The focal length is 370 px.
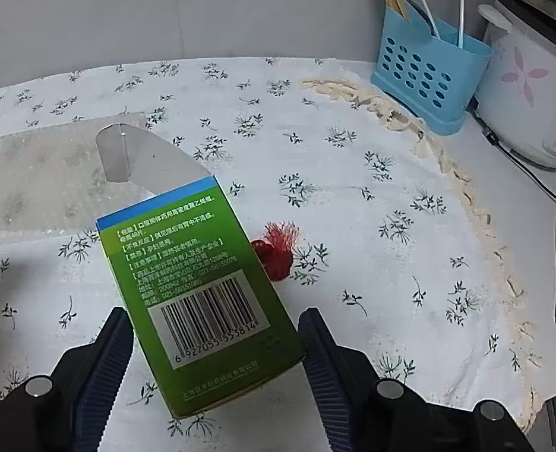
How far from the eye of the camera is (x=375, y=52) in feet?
1.826

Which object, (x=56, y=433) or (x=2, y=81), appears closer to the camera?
(x=56, y=433)

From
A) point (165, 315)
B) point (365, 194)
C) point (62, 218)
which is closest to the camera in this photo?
point (165, 315)

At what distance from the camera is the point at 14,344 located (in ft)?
0.823

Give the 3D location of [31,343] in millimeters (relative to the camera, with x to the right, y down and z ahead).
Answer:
(-211, 105, 255)

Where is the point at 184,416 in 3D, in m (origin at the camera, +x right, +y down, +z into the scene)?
(-0.026, 0.056, 0.094)

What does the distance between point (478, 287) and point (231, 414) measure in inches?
10.39

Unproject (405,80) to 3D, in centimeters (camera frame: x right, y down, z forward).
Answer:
(18.9, -20.5, 47.5)

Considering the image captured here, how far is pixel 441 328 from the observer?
30.4 centimetres

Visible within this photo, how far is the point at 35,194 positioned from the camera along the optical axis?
350 mm

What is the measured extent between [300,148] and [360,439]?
382 mm

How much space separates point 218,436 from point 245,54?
52.5 centimetres

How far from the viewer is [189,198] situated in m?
0.124

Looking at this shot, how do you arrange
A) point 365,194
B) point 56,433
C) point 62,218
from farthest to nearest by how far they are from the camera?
point 365,194 > point 62,218 > point 56,433

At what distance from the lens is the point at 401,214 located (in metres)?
0.378

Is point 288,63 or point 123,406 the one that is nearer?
point 123,406

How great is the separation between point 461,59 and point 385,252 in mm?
265

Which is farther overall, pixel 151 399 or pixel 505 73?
pixel 505 73

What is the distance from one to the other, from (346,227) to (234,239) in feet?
0.834

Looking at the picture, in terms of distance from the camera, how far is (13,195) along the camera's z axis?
1.140 feet

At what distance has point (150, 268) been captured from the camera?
0.367ft

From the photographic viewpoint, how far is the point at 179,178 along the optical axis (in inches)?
5.22

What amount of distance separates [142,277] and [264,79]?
0.460 meters
